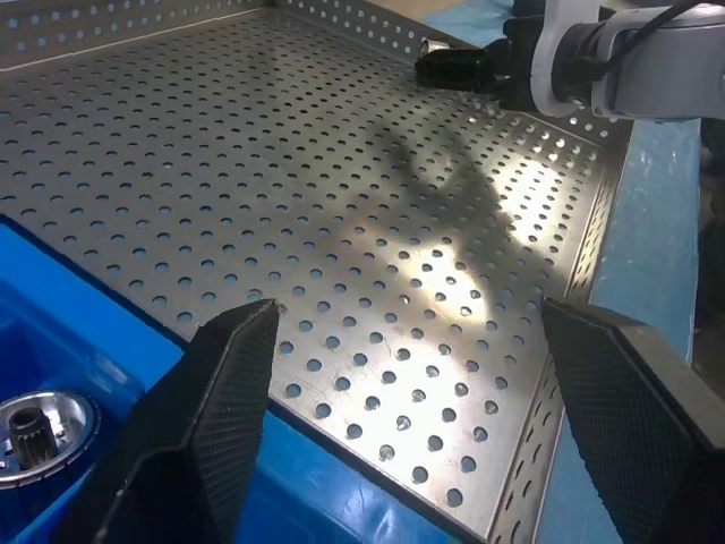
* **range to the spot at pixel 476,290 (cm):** 24
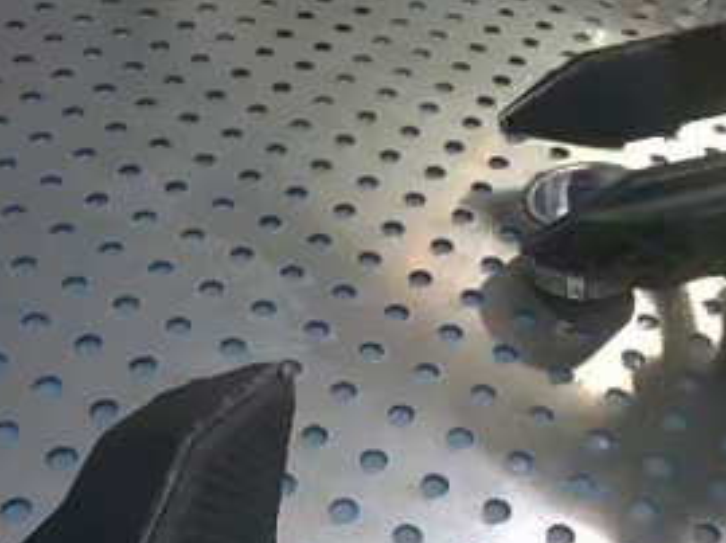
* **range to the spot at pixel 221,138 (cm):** 32
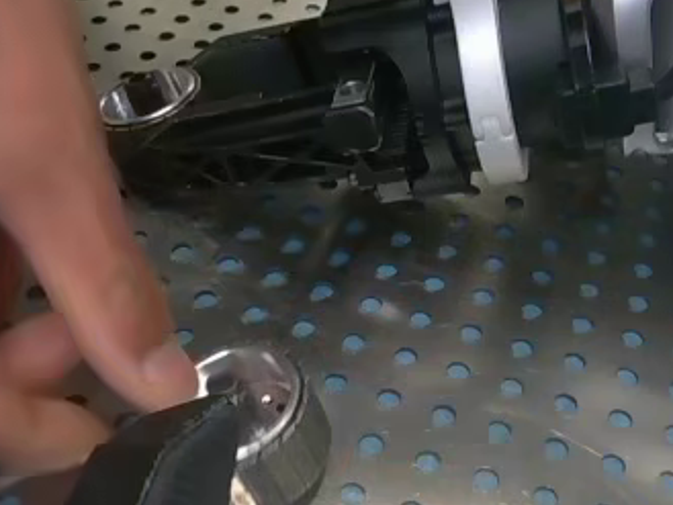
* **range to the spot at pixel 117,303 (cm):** 16
